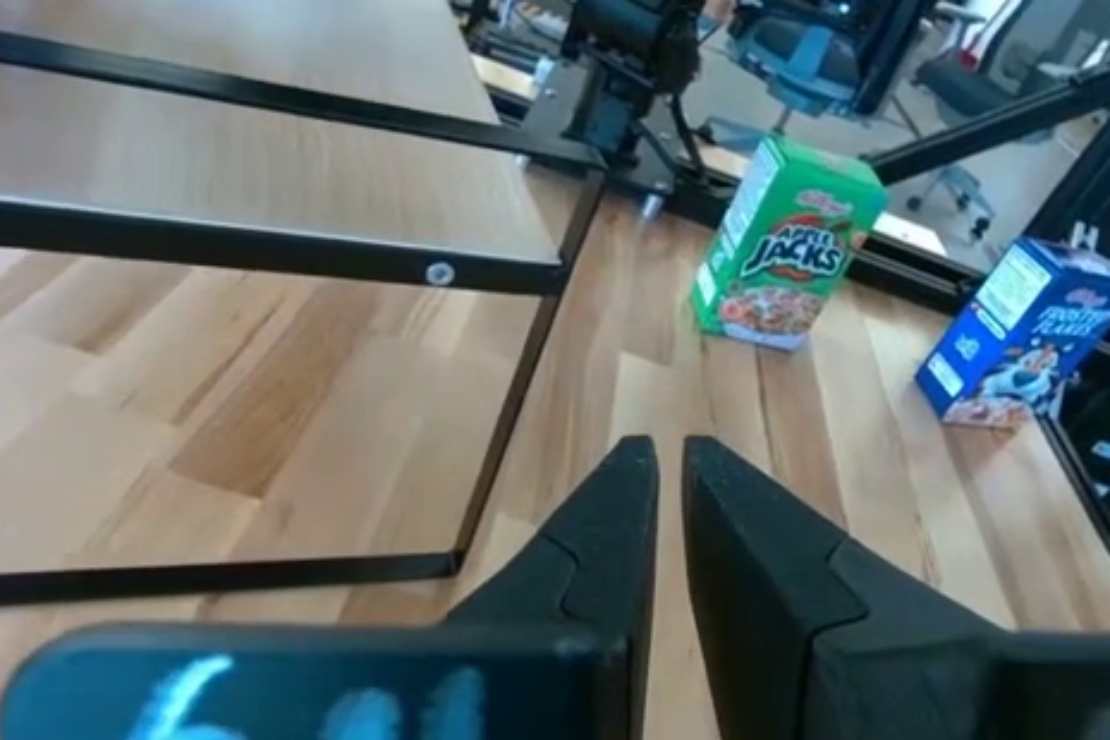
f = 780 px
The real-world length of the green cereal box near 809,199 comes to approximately 5.0 inches.
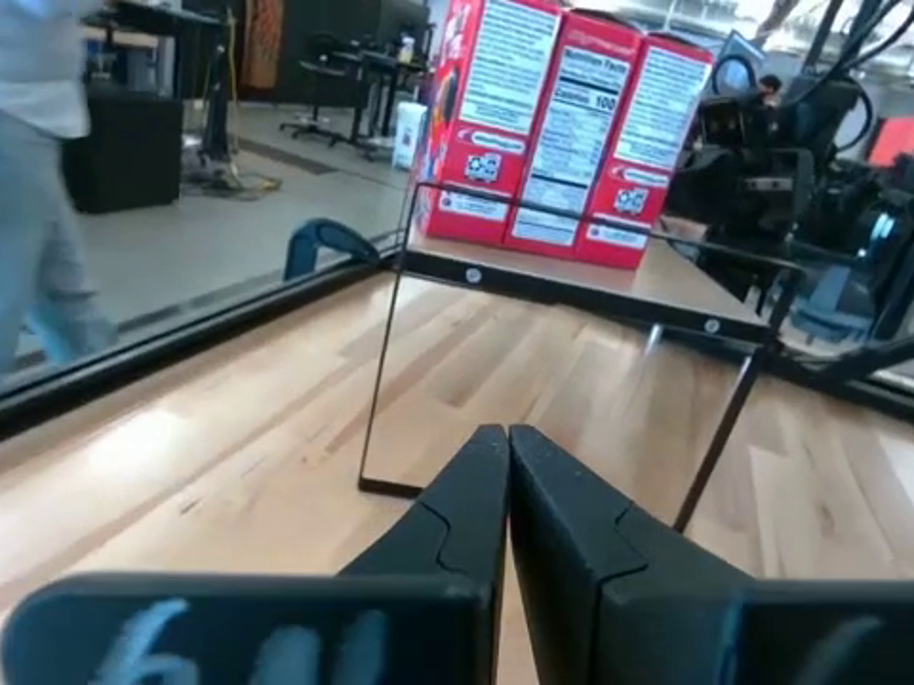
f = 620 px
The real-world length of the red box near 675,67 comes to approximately 4.7 inches.
